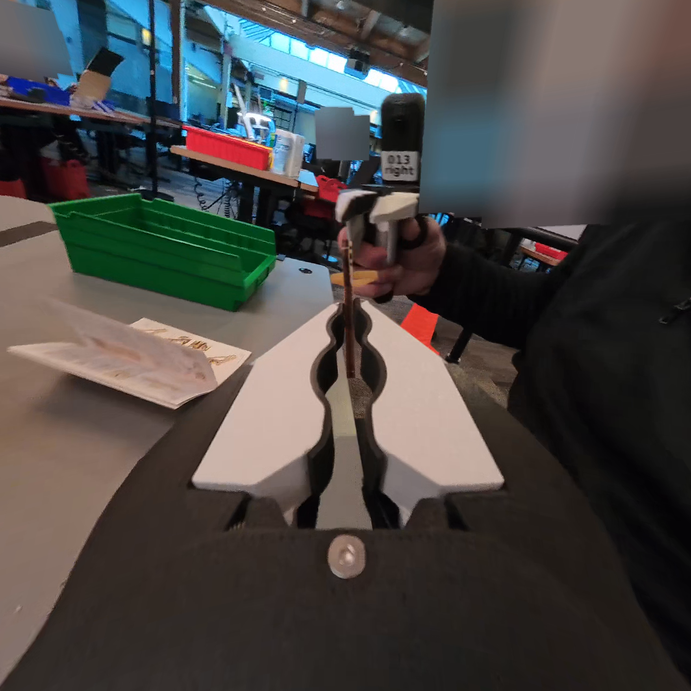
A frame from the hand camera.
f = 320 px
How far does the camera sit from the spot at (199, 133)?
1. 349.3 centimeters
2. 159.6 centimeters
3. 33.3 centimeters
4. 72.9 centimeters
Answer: 2. 159.6 centimeters
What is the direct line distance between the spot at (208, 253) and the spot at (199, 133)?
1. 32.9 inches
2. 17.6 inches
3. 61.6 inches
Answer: 3. 61.6 inches
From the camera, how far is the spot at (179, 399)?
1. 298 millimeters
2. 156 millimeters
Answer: 1. 298 millimeters
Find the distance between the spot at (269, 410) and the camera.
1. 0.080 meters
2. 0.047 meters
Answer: 1. 0.080 meters
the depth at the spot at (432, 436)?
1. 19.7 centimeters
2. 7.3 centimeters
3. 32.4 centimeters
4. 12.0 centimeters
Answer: 2. 7.3 centimeters
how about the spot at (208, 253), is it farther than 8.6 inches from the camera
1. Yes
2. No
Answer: 1. Yes
